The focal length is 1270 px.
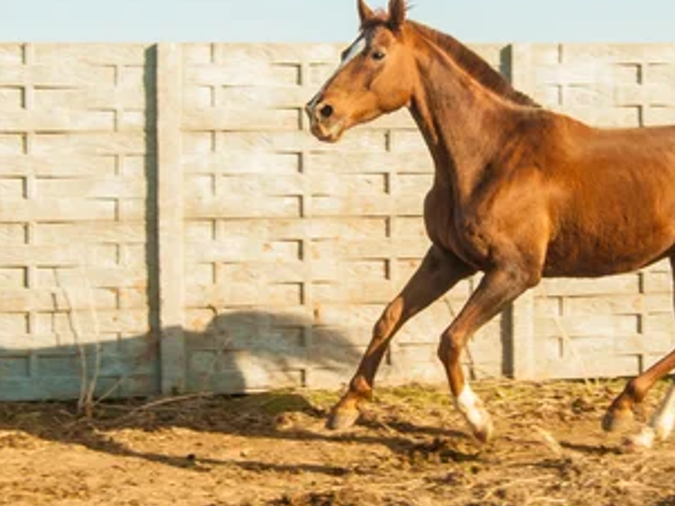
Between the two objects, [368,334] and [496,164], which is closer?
[496,164]

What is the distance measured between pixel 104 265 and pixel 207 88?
125 cm

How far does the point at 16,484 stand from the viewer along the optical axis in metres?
6.20

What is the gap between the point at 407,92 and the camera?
6530 mm

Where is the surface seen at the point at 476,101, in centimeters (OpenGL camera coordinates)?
(73, 80, -665)

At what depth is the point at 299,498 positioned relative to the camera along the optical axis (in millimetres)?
5686

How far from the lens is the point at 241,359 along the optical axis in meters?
7.98

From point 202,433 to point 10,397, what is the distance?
135cm

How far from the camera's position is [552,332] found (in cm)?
822

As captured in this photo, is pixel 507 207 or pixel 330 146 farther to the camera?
pixel 330 146

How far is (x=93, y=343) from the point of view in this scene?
25.9 feet

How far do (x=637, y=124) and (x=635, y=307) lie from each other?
1213 millimetres

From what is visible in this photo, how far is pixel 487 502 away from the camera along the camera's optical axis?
5.34 meters

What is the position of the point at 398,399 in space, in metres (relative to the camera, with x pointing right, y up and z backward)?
(0.38, -0.91, -7.87)

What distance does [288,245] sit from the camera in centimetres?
794

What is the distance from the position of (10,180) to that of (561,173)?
335cm

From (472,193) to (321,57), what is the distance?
72.9 inches

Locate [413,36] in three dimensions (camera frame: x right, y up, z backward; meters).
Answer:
(0.40, 1.13, -6.58)

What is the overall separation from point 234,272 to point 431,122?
6.24ft

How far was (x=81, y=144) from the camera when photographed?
7.81m

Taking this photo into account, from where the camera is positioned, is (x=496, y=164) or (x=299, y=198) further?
(x=299, y=198)
